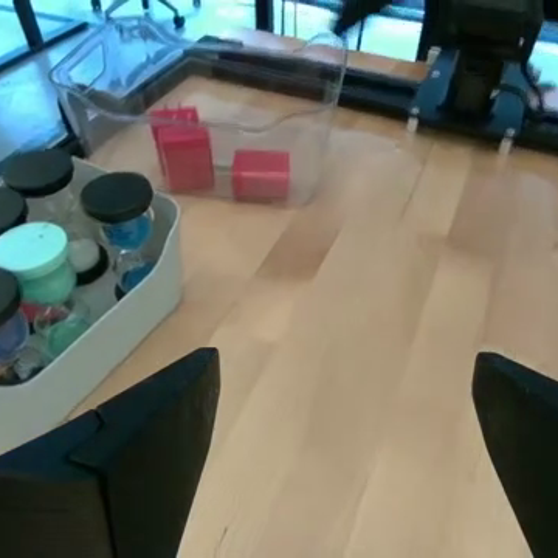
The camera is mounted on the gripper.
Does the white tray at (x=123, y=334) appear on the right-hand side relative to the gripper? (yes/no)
no
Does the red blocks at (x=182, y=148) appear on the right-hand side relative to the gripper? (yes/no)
no
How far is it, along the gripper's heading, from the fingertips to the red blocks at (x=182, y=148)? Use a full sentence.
Ignoring sideways offset, the red blocks at (x=182, y=148) is ahead of the fingertips along the approach axis by 37.6cm.
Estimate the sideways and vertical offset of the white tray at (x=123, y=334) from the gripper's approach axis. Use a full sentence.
The in-plane displacement from the gripper axis to the white tray at (x=123, y=334) amounts to 13.1cm to the left and 9.4cm down.
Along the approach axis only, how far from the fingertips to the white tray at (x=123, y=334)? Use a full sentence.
In the gripper's forward direction, the gap from the tips to the white tray at (x=123, y=334) measures 21.5cm.
